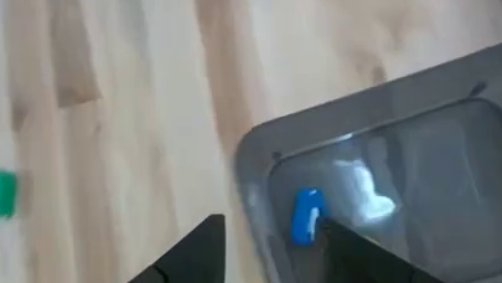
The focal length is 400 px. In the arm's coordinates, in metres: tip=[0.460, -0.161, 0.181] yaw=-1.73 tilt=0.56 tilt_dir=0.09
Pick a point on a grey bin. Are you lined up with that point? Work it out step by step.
Grey bin: at (480, 186)
Spot straight below the gripper: (287, 236)
Offset right in the image ≈ 0.132 m
Offset up in the image ≈ 0.034 m
Image right, in the arm's axes = (cos(yaw), sin(yaw)) = (cos(-1.73), sin(-1.73)) = (-0.159, -0.987)
Image up, in the arm's axes = (-sin(yaw), cos(yaw)) = (0.987, -0.159)
Move = offset right * image right + offset up * image up = 0.132 * (-0.159, -0.987) + 0.034 * (0.987, -0.159) = (0.013, -0.136) m
New position = tip + move = (0.460, -0.161) + (0.013, -0.136) = (0.473, -0.297) m
Distance to move = sqrt(0.013^2 + (-0.136)^2) = 0.137 m
Lined up (within 0.02 m)? 0.137 >= 0.02, so no
